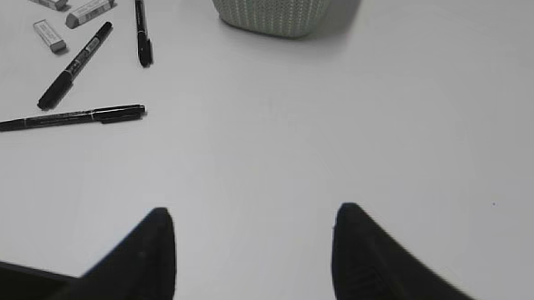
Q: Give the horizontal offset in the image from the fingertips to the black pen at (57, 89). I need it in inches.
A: Left: 7.6 in.
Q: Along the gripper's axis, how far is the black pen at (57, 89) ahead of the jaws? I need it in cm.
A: 34.0 cm.
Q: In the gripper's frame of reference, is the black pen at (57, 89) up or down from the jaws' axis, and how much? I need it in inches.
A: Down: 2.4 in.
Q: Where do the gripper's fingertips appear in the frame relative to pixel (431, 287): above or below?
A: Above.
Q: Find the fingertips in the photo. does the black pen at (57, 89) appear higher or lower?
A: Higher.
